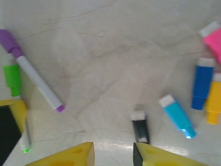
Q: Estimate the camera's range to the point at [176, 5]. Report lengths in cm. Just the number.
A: 13.0
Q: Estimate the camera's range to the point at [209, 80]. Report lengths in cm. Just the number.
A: 12.3
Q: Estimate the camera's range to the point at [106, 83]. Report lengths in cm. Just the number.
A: 15.9
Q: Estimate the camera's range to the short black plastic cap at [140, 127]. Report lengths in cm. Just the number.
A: 14.8
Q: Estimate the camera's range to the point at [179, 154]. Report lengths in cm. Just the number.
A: 15.0
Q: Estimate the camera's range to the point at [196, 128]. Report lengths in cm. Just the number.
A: 14.2
